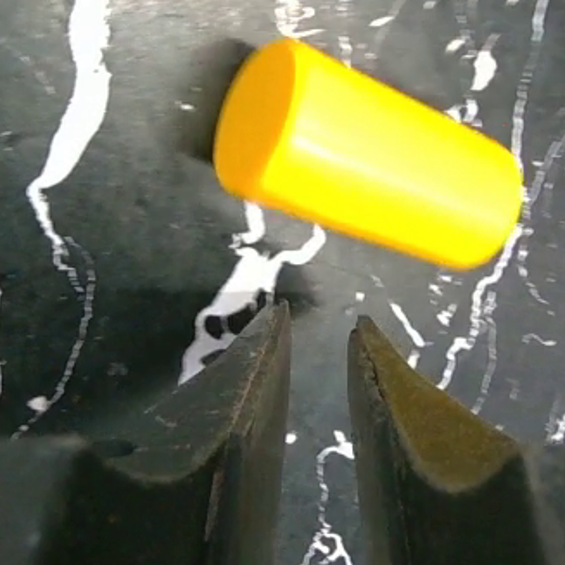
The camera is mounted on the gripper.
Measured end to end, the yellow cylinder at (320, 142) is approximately 2.5 inches.
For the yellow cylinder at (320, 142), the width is 1.1 inches.
